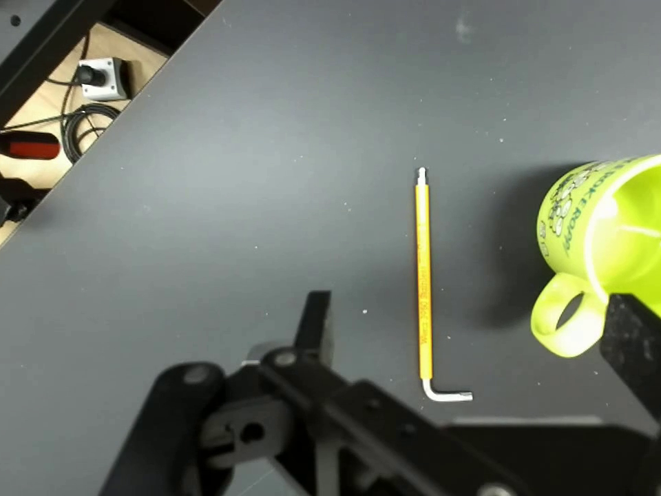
true distance point (82,345) to point (631,117) = 404 millimeters
point (631,117)/point (82,345) farther from lens = point (82,345)
depth reading for point (332,240) = 341 millimeters
point (242,279) distance from viewpoint = 354 millimeters
range to point (610,72) = 301 millimeters
camera depth of point (47,298) = 379 millimeters
depth of point (172,94) = 344 millimeters
